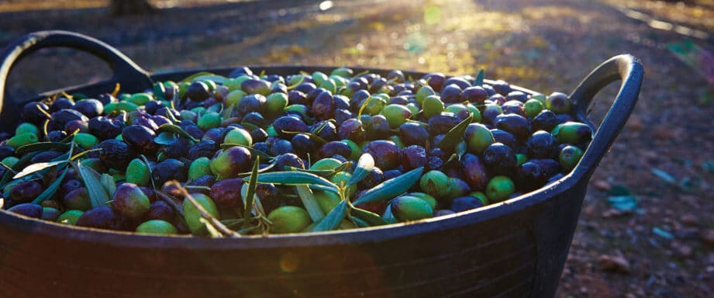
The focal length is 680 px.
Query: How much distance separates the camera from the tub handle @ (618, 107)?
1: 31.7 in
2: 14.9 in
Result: 2
